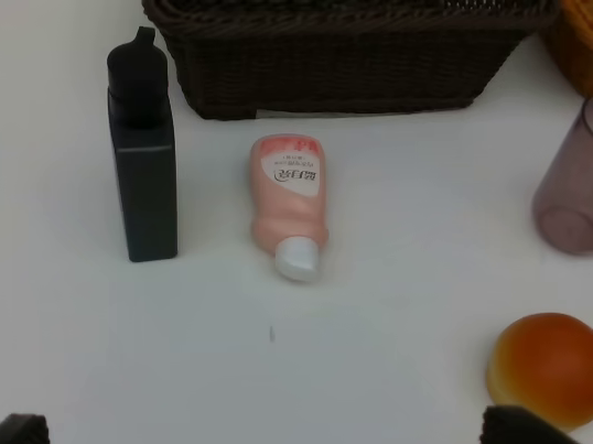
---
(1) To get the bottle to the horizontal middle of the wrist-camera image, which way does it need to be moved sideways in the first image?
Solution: Right.
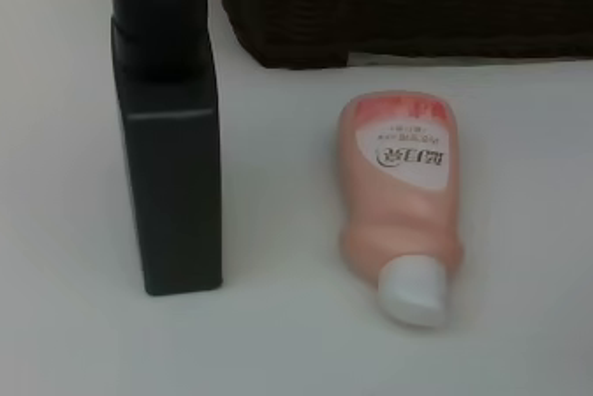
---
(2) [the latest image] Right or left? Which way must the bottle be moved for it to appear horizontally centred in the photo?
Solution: Left.
